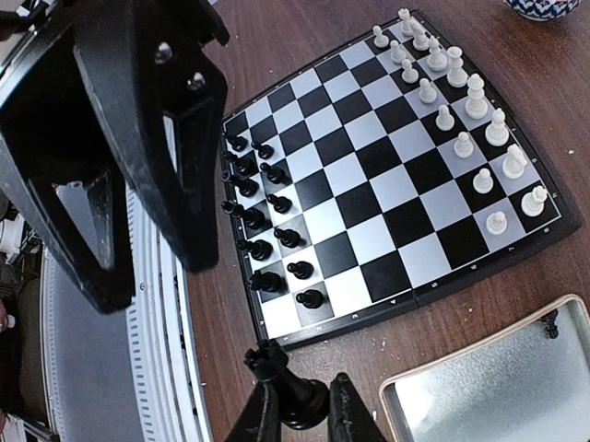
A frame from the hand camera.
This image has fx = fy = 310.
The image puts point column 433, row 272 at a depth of 0.212 m.
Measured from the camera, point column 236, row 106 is 0.387 m away.
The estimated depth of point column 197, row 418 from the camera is 0.290 m.
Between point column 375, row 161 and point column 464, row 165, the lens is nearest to point column 464, row 165.
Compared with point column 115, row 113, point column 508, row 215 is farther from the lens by 0.128 m.
